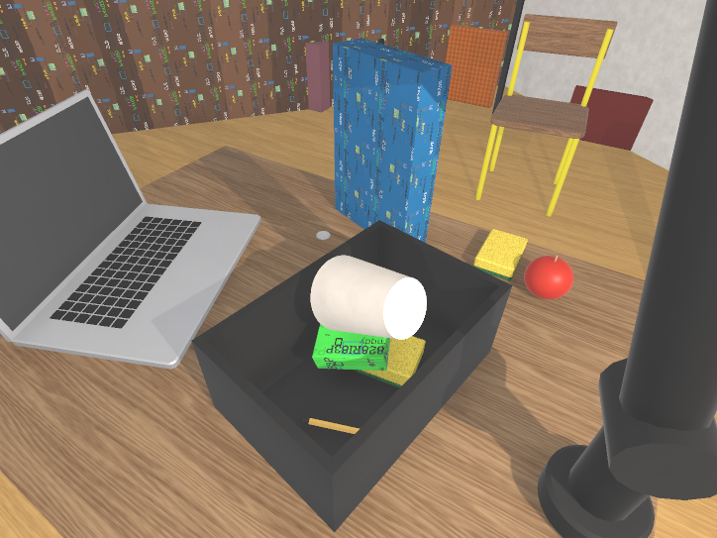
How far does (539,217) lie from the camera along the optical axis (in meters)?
2.350

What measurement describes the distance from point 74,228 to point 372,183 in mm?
479

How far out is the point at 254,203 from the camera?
861mm

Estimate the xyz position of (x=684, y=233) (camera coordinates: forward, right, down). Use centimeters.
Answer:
(22.8, 16.7, -1.8)

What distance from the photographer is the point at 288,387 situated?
0.532 m

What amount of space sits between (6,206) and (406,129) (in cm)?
54.9

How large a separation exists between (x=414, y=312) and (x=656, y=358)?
0.689ft

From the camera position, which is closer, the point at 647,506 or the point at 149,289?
the point at 647,506

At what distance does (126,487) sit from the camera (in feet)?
1.436

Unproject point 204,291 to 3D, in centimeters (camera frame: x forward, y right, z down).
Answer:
(64.6, -23.2, 3.4)

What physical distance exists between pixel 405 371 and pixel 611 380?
0.729 ft

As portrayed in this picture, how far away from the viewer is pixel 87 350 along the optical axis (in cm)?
55.7

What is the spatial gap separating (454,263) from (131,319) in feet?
1.472

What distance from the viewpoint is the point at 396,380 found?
0.528m

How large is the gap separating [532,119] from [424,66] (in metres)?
1.852

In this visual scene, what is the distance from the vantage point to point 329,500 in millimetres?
373

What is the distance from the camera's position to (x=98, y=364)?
555mm

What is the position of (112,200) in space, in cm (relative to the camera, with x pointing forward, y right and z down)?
(74.6, -43.0, -11.9)

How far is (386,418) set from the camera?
1.231 feet
